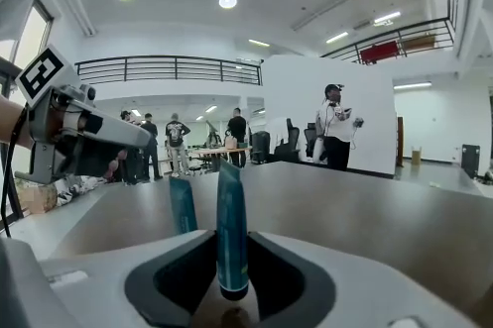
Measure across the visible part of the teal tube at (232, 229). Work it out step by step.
Real span ≈ 2.0 cm
Endpoints: (216, 230), (246, 229)
Span in pixels = sqrt((246 - 216)^2 + (230 - 229)^2) = 30 px
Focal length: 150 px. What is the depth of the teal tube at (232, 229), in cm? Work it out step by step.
Distance from the camera = focal length * real span / span in pixels = 150 * 2.0 / 30 = 10.0 cm
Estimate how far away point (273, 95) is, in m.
4.502
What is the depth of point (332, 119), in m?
1.648
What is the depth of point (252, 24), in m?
4.698
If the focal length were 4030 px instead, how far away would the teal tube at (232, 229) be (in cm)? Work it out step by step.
Distance from the camera = focal length * real span / span in pixels = 4030 * 2.0 / 30 = 268.7 cm
